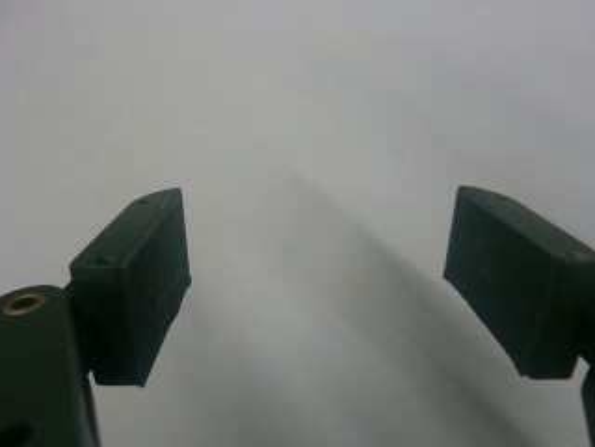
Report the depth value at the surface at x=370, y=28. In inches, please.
7.0 in
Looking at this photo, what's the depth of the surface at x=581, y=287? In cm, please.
7.0 cm
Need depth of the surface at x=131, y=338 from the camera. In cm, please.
7.2 cm
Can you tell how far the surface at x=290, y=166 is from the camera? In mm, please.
159 mm
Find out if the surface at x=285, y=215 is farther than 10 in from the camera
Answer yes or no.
no
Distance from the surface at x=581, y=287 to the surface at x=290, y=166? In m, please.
0.108 m
